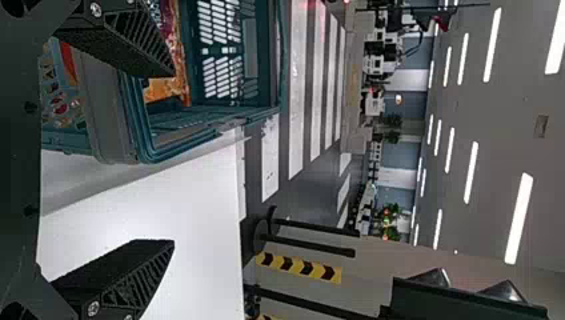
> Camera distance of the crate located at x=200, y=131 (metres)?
0.29
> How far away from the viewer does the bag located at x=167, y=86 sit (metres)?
0.37
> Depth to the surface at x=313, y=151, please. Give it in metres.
4.37
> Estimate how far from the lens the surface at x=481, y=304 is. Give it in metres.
1.48
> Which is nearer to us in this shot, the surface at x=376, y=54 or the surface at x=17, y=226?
surface at x=17, y=226
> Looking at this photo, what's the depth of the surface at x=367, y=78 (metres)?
9.41
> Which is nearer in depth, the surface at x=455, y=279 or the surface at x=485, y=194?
surface at x=455, y=279
